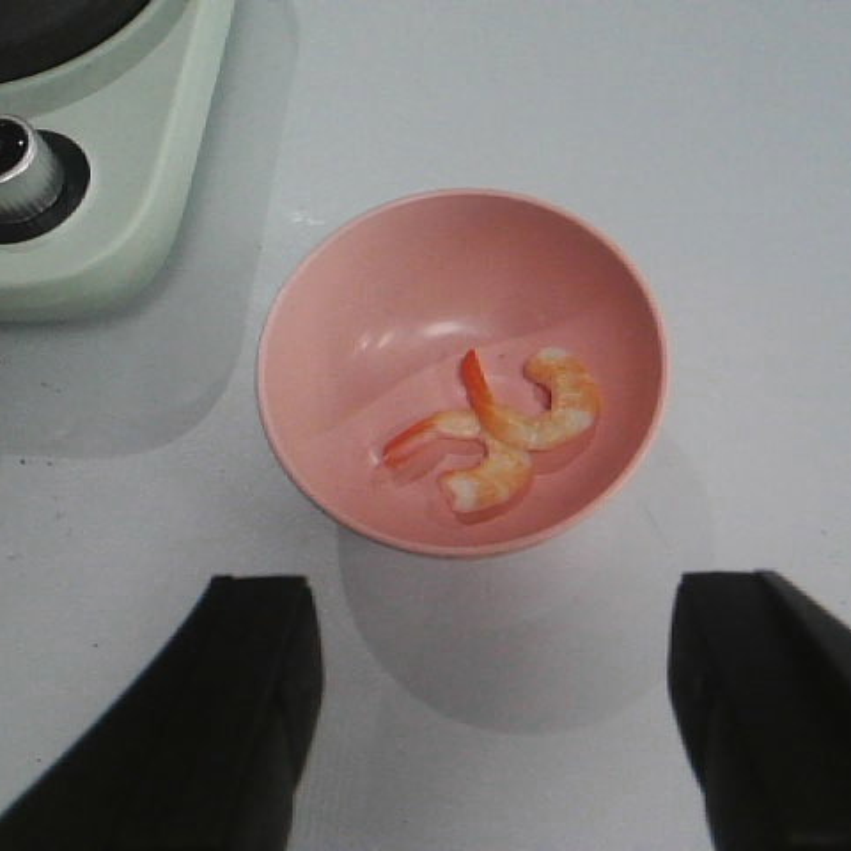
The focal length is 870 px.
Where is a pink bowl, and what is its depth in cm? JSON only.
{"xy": [357, 302], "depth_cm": 32.0}
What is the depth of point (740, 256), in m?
0.370
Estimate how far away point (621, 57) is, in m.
0.420
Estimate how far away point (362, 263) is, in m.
0.315
